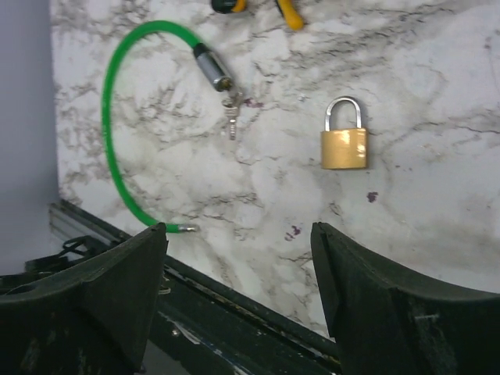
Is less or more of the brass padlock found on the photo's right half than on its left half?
More.
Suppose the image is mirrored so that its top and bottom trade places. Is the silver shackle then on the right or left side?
Right.
